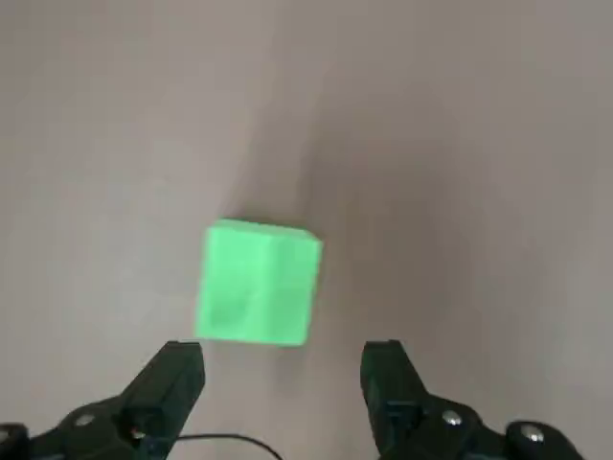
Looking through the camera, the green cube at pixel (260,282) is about 201 mm away.
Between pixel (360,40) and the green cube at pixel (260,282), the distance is 180 mm.
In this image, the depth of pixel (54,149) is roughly 234 mm.
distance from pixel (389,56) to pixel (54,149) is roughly 231 mm
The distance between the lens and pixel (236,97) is 247 mm.
